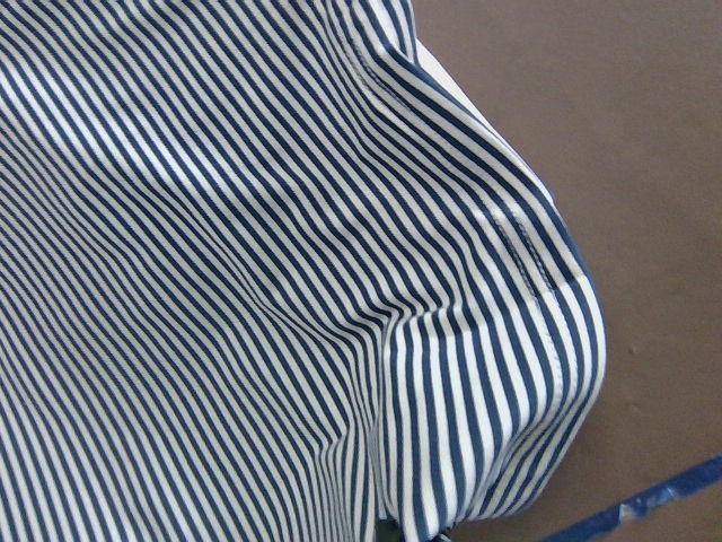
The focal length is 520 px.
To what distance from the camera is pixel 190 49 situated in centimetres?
24.6

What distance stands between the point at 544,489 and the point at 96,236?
240 mm

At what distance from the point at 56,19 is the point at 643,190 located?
0.29 m

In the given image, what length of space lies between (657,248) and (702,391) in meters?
0.06

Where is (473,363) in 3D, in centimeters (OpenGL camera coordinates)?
(3.8, -3.2, -17.9)

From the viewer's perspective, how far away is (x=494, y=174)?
205 millimetres

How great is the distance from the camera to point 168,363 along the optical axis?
0.25 m

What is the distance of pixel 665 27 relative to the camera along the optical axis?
212mm

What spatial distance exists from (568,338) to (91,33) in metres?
0.26

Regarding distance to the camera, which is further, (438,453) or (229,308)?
(229,308)

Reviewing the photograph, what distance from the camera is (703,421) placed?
21.7 cm

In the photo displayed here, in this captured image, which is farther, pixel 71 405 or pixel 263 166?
pixel 71 405

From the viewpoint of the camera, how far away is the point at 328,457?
0.22 m

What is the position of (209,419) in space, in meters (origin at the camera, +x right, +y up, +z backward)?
(-0.072, -0.071, -0.247)

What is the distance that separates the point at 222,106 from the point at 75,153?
0.254 ft

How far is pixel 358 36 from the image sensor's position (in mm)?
217

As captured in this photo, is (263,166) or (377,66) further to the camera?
(263,166)

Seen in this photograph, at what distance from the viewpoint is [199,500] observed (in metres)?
0.24

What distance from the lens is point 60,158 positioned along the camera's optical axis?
10.05 inches

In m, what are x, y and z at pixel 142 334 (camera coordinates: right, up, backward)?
(-0.108, -0.032, -0.256)

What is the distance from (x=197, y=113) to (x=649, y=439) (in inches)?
9.77

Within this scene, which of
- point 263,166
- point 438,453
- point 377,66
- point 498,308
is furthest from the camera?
point 263,166

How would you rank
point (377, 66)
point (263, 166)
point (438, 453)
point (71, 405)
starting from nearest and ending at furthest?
point (438, 453) < point (377, 66) < point (263, 166) < point (71, 405)
